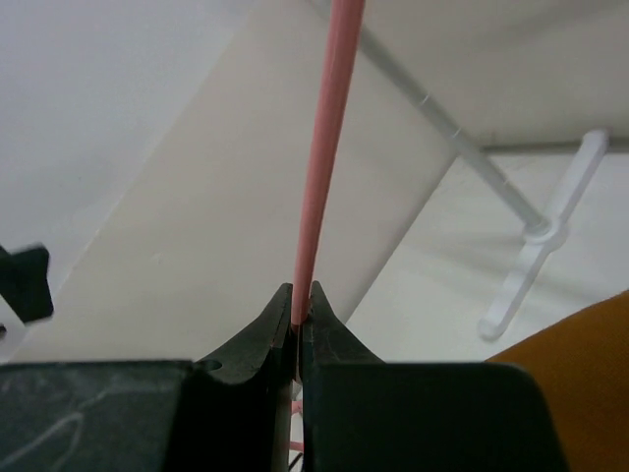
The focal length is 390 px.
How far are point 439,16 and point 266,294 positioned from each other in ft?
2.035

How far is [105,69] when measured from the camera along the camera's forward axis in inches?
27.17

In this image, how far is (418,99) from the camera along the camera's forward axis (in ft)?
1.507

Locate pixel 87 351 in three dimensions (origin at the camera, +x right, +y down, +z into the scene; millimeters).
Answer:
(-455, 224, 765)

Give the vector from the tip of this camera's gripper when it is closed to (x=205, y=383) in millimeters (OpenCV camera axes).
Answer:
(-6, -5, -111)

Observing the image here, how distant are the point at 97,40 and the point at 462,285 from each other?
2.549 feet

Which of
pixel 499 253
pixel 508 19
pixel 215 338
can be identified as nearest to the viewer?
pixel 508 19

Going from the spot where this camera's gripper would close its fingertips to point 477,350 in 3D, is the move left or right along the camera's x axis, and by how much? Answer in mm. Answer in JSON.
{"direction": "right", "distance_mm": 251}

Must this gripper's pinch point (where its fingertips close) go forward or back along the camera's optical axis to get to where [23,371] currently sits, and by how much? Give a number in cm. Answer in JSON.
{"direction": "back", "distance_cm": 11.6}

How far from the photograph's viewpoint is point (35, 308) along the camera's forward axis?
0.312 meters

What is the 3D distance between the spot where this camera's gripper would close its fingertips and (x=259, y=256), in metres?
0.701

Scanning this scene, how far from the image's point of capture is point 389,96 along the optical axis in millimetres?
869

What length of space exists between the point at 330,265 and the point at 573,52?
58.4cm

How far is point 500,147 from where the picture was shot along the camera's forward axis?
2.671 feet

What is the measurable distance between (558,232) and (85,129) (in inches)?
31.92

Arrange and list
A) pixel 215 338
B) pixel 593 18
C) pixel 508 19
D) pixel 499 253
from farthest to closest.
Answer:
pixel 215 338, pixel 499 253, pixel 508 19, pixel 593 18

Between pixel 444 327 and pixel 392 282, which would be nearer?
pixel 444 327

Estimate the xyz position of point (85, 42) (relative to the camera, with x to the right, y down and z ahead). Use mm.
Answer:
(-405, -344, 674)

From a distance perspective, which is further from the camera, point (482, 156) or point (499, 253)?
point (499, 253)

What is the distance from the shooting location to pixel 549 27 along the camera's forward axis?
1.701ft

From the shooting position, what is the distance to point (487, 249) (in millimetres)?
686

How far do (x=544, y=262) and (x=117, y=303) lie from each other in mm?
769

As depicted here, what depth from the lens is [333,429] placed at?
0.030 meters

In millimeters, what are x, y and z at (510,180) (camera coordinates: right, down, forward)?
(369, -111, 734)

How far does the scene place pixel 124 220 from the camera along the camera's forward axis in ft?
2.441

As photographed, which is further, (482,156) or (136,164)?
(136,164)

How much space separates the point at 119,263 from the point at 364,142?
0.570m
